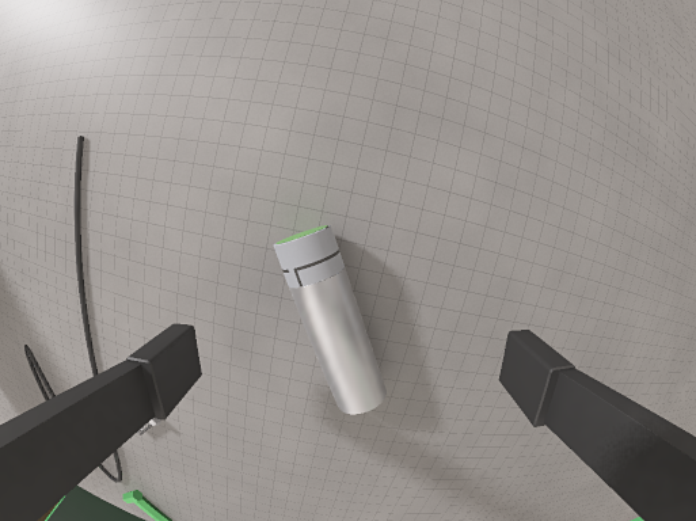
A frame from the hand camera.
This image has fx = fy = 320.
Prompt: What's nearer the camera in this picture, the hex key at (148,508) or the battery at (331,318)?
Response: the battery

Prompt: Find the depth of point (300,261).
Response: about 10.2 cm

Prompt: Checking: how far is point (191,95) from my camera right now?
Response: about 10.9 cm

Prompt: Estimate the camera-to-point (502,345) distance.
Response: about 13.2 cm

